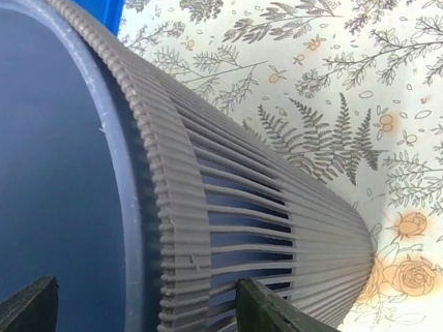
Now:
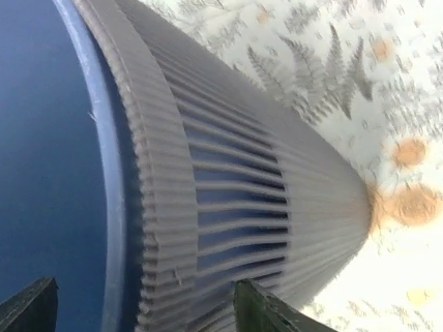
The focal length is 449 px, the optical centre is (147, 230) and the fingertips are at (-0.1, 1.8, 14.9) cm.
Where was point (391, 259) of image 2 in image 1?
[389, 326]
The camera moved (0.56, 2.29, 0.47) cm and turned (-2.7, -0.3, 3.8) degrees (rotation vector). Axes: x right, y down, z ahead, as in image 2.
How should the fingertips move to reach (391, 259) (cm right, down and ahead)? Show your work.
Same point in image 1: (389, 326)
Lens distortion: small
Without the rotation = (389, 326) rotated by (2.7, 0.3, -3.8) degrees = (395, 288)
Disparity in y = 288 - 259 = 29 px
Pixels from centre = 288 - 230 = 58 px
Depth = (focal length * move down - pixels from centre * move ahead) / disparity = (449 * 2.29 - 58 * 0.47) / 29 = (1028.21 - 27.26) / 29 = 1000.95 / 29 = 34.5 cm
Right of the camera ~ 19.0 cm
Down from the camera ~ 2.2 cm
From the fingertips = (right, down, depth) - fingertips = (19.0, 2.2, 34.5) - (-0.1, 1.8, 14.9) = (19.1, 0.4, 19.6) cm
If I closed now, would that point be between the fingertips? no
